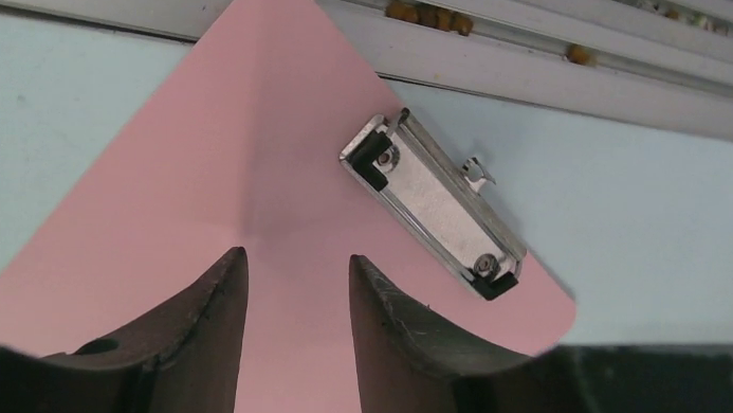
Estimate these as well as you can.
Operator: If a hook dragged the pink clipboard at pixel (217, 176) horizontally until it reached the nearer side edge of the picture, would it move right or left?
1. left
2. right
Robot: 1
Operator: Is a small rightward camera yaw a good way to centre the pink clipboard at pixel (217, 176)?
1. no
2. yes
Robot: 1
